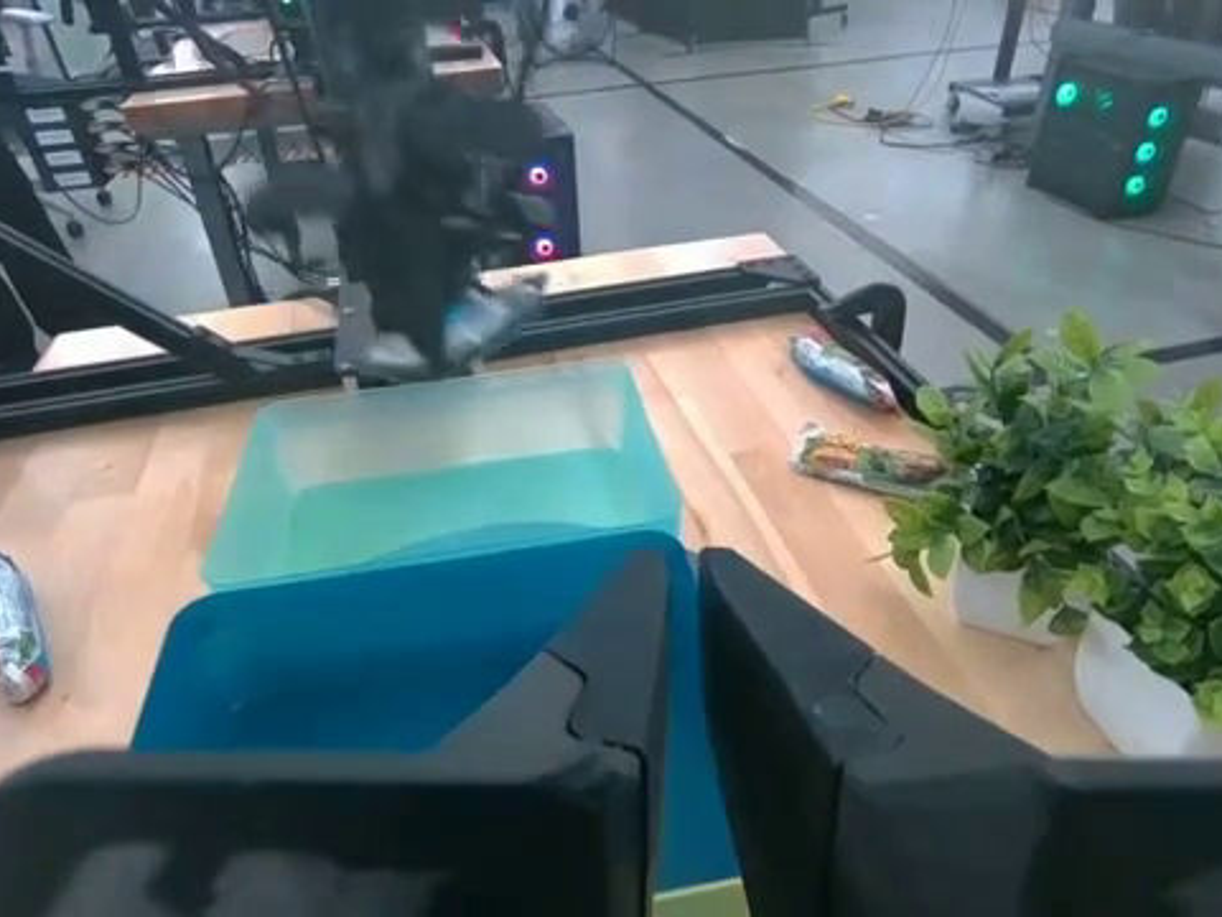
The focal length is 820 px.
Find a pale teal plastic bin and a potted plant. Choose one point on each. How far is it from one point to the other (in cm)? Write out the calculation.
Pale teal plastic bin: pixel (497, 459), depth ≈ 60.5 cm
Potted plant: pixel (1024, 429), depth ≈ 39.2 cm
Offset in the image plane ≈ 28.1 cm
Depth offset = 60.5 - 39.2 = 21.3 cm
Straight-line distance = sqrt(offset in the image plane^2 + depth offset^2) = sqrt(28.1^2 + 21.3^2) = 35.3 cm
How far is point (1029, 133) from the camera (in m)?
3.759
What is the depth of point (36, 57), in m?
1.685
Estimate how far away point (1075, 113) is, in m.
3.200
